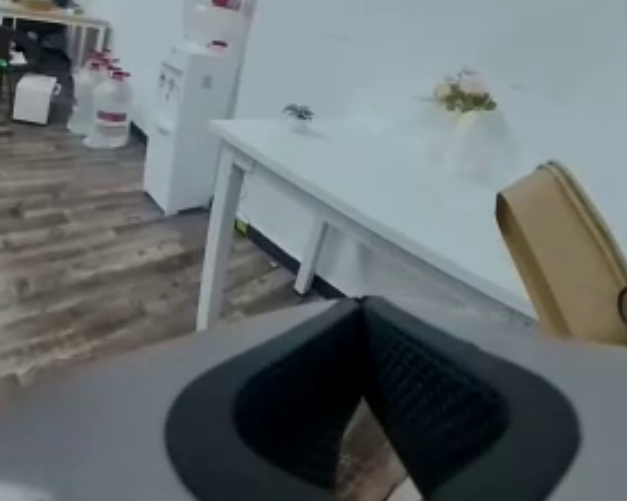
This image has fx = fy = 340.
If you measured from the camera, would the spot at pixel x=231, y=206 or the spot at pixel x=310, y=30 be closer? The spot at pixel x=231, y=206.
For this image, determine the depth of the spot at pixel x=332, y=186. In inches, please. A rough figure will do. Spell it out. Twenty-five inches.
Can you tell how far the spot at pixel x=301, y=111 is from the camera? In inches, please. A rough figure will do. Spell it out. Thirty-four inches.
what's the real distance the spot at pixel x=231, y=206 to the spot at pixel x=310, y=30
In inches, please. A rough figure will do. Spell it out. Thirty-four inches.
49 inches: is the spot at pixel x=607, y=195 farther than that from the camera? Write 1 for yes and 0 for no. 0
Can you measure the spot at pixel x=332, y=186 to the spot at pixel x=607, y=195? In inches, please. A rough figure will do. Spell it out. Thirty-two inches.
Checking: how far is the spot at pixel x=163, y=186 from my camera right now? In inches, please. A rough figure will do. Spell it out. Sixty-seven inches.
